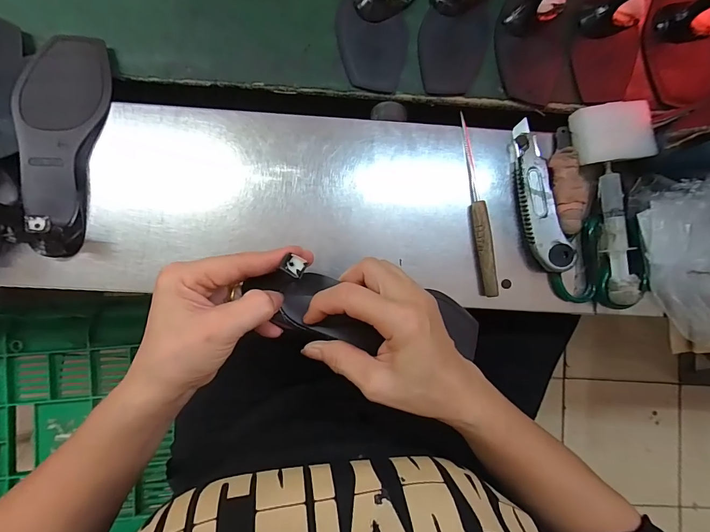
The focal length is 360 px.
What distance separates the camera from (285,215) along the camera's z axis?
383 millimetres

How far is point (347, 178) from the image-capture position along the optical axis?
0.388m

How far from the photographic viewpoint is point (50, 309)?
640mm

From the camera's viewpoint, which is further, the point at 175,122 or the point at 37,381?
the point at 37,381

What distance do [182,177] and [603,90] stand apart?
19.65 inches

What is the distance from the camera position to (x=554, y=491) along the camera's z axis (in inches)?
10.53

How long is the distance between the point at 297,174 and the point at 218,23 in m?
0.201

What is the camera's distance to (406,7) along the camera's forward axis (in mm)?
419

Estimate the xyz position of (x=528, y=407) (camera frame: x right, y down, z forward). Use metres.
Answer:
(0.232, 0.189, 0.486)

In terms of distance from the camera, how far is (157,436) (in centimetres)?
26.7

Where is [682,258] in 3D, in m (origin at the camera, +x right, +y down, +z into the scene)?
(0.302, -0.007, 0.334)

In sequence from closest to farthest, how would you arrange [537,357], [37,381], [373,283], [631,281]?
[373,283], [631,281], [537,357], [37,381]

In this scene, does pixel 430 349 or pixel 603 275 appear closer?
pixel 430 349

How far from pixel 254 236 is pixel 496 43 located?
1.175ft

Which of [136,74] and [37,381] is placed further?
[37,381]

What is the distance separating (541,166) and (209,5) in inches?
16.03

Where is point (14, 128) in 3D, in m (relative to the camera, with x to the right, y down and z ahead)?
(-0.327, -0.133, 0.349)

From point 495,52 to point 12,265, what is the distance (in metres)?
0.575

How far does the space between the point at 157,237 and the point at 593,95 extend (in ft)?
1.743

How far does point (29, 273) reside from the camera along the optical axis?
0.374 m

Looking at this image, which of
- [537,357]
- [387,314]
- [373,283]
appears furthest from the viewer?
[537,357]

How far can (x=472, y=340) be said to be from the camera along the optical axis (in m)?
0.355

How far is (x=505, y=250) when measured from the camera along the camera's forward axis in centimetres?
39.5
